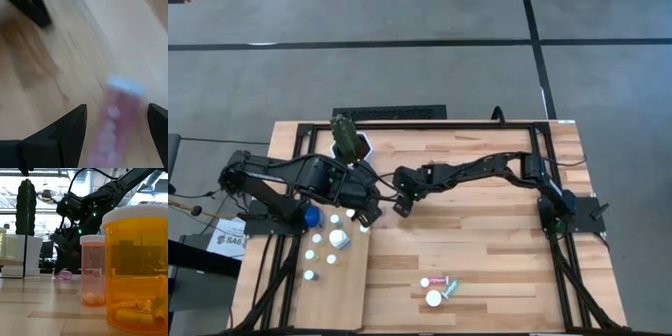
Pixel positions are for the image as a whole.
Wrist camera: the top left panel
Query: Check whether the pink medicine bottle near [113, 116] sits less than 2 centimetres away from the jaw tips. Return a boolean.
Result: True
